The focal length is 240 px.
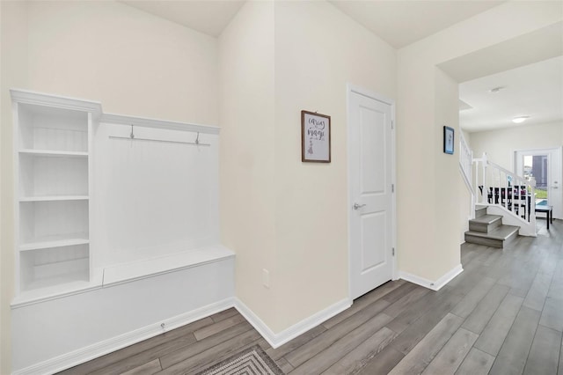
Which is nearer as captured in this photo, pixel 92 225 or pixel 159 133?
pixel 92 225

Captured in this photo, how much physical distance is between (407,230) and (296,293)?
5.50 feet

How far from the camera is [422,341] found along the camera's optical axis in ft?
5.82

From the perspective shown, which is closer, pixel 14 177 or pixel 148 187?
pixel 14 177

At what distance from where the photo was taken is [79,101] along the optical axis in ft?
5.50

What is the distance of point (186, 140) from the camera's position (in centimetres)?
239

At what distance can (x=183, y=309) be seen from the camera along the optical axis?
2051 millimetres

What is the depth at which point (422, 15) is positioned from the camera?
225 cm

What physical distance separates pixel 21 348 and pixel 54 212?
0.91 meters

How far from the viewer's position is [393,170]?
9.20ft

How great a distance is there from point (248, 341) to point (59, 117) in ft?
7.48

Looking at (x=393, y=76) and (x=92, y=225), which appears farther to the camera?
(x=393, y=76)

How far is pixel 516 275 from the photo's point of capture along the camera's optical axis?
2.89m

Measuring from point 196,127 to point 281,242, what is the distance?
58.8 inches

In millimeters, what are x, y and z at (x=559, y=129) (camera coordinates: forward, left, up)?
(6391, -7512, 1555)

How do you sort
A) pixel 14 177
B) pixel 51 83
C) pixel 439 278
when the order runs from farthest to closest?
pixel 439 278 → pixel 51 83 → pixel 14 177

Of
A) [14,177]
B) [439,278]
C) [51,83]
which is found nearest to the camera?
[14,177]

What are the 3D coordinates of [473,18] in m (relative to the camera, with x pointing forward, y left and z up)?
(2.26, -1.83, 1.61)

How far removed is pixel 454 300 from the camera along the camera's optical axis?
2.35 m

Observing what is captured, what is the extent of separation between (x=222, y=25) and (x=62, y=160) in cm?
189

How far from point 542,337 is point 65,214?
150 inches

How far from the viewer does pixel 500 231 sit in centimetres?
442

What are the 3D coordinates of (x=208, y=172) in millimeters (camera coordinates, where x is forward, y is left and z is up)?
(2543, 779, 165)
